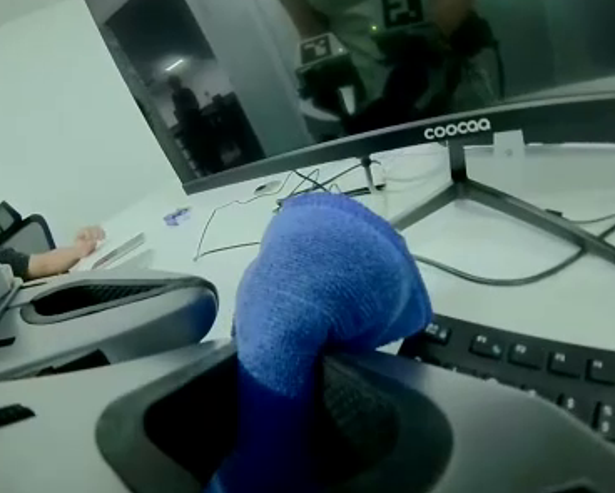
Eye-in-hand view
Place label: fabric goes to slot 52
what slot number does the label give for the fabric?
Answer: Slot 52
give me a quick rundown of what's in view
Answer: A piece of blue fabric sticks up at the gripper in the foreground, over a white desk. Behind it are a coocaa monitor on a stand, some loose cables and part of a keyboard. Someone's forearm and hand rest on the desk at the far left.
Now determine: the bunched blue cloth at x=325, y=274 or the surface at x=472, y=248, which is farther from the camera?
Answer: the surface at x=472, y=248
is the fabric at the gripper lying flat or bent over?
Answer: It's bunched up and bent over at the top.
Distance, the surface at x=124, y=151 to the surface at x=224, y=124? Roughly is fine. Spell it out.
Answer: two thousand twelve millimetres
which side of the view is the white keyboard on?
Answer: The keyboard is actually black, and it's on the right side.
